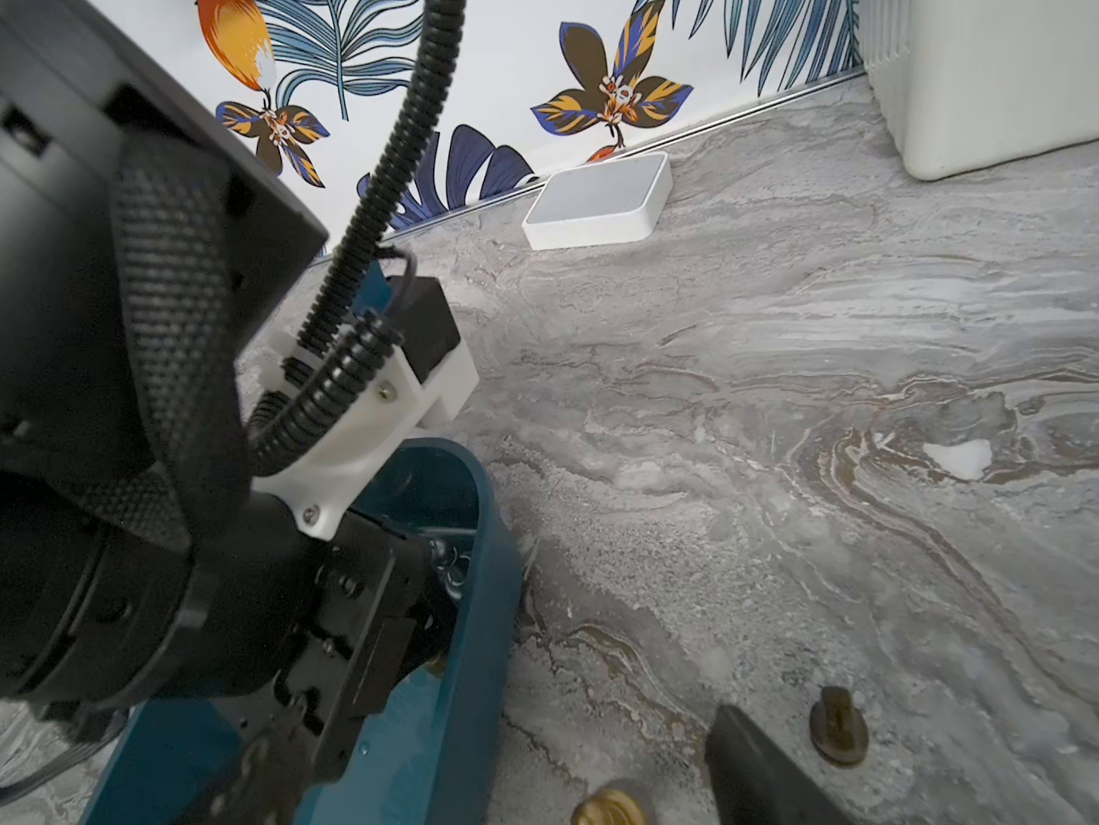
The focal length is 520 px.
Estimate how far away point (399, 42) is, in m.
0.476
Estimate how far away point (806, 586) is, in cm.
21.0
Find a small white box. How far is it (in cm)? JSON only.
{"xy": [597, 203], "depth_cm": 39.8}
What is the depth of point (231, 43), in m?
0.508
